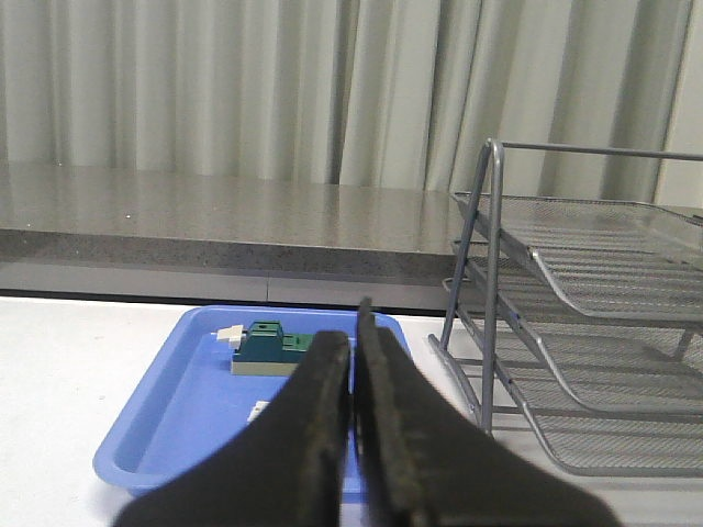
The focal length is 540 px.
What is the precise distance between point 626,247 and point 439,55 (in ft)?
2.416

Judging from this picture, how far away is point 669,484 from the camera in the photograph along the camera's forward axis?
439 mm

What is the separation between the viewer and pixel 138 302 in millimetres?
752

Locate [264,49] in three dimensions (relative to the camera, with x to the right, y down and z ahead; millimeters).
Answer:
(-187, -400, 1145)

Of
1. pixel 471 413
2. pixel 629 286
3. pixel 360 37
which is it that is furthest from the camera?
pixel 360 37

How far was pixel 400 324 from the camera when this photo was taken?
73.4cm

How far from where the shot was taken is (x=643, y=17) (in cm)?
118.9

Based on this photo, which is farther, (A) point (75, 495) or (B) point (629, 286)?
(B) point (629, 286)

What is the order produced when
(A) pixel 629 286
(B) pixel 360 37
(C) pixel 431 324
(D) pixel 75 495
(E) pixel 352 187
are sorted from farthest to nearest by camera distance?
(E) pixel 352 187, (B) pixel 360 37, (C) pixel 431 324, (A) pixel 629 286, (D) pixel 75 495

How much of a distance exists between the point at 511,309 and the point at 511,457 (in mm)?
401

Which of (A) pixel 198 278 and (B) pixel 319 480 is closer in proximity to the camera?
(B) pixel 319 480

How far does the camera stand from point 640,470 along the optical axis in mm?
400

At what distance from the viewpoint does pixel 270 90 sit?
115.8 centimetres

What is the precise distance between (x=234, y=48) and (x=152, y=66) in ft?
0.575

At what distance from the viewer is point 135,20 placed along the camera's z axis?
43.33 inches

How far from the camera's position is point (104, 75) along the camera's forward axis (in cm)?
118.6

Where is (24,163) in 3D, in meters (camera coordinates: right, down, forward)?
(-0.727, -0.169, 1.204)

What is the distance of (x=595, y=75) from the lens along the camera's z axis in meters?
1.226

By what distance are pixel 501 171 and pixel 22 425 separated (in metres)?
0.476

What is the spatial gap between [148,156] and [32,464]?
868 millimetres

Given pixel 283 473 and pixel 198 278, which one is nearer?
pixel 283 473

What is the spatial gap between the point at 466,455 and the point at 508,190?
51.36 inches

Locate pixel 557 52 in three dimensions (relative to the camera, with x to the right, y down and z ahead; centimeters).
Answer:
(44.6, -40.7, 118.3)
